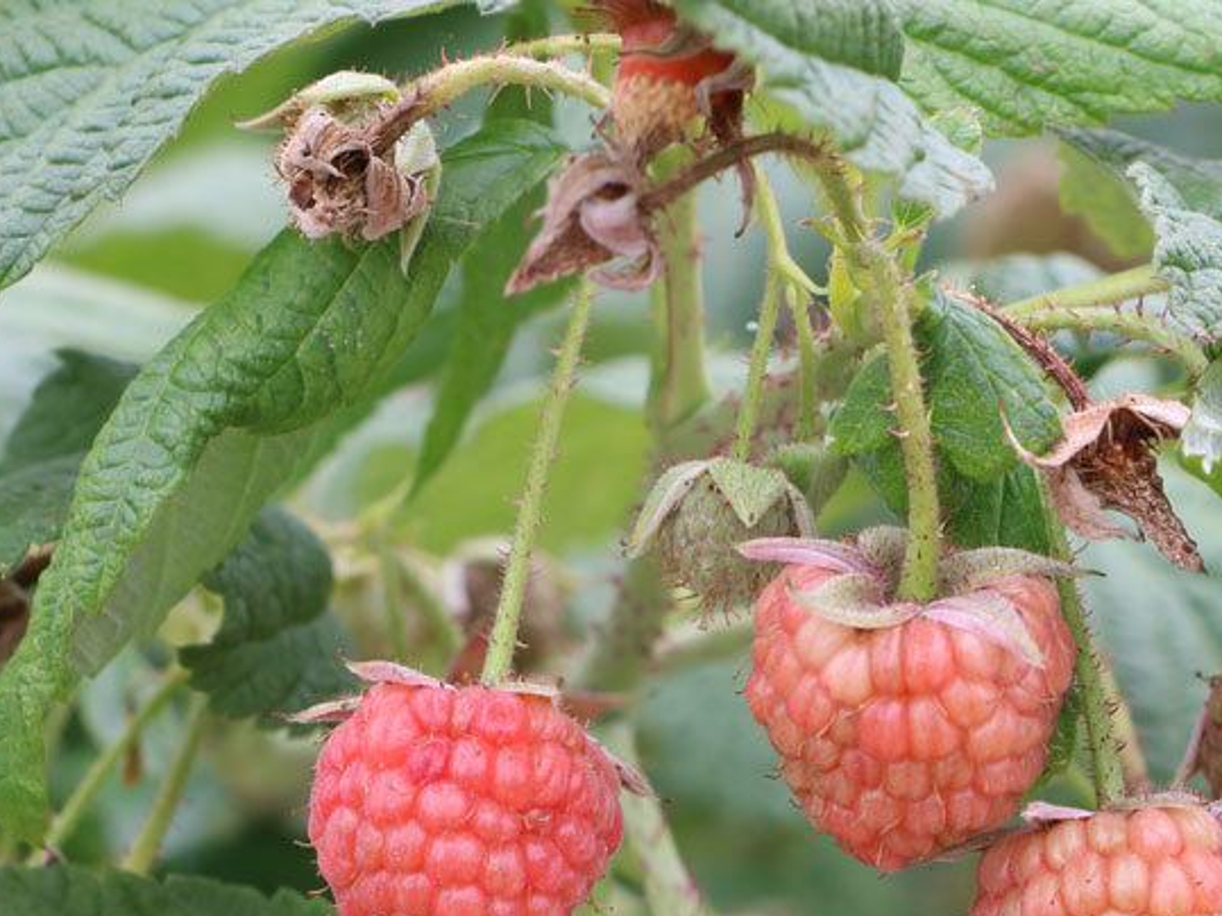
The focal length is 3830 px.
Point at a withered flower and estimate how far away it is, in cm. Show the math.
Pixel: (1116, 472)
Edges: (1075, 409), (1189, 570)
Size in pixels = √((1189 - 1075)² + (570 - 409)²) = 197 px
True size ≈ 1.3 cm
Depth = focal length · true size / size in pixels = 3830 · 1.3 / 197 = 25.3 cm
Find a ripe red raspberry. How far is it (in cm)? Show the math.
Pixel: (903, 694)
Edges: (744, 549), (1034, 776)
Size in pixels = √((1034 - 744)² + (776 - 549)²) = 368 px
True size ≈ 2.3 cm
Depth = focal length · true size / size in pixels = 3830 · 2.3 / 368 = 23.9 cm
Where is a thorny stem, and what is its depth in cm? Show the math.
Pixel: (533, 493)
Edges: (493, 679), (583, 280)
Size in pixels = √((583 - 493)² + (679 - 280)²) = 409 px
True size ≈ 2.7 cm
Depth = focal length · true size / size in pixels = 3830 · 2.7 / 409 = 25.3 cm
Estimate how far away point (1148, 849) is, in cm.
24.6
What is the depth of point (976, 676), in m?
0.237
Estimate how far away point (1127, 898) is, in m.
0.245
